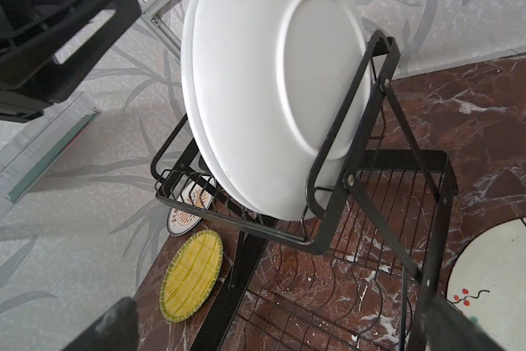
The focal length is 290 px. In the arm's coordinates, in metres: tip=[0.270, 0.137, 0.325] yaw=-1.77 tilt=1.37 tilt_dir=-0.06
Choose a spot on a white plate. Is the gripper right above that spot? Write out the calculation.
White plate: pixel (278, 45)
Going straight down, the gripper lands: below the picture
Gap right in the picture ≈ 0.016 m
Gap up in the picture ≈ 0.128 m
Picture right, in the arm's axes = (cos(yaw), sin(yaw)) = (cos(-1.77), sin(-1.77)) = (-0.198, -0.980)
Picture up, in the arm's axes = (-sin(yaw), cos(yaw)) = (0.980, -0.198)
Move = gap right × picture right + gap up × picture up = 0.016 × (-0.198, -0.980) + 0.128 × (0.980, -0.198) = (0.122, -0.041) m
New position = tip + move = (0.270, 0.137) + (0.122, -0.041) = (0.392, 0.096) m
Distance to move = √(0.122² + (-0.041)²) = 0.129 m
Lined up (within 0.02 m)? 0.129 ≥ 0.02, so no
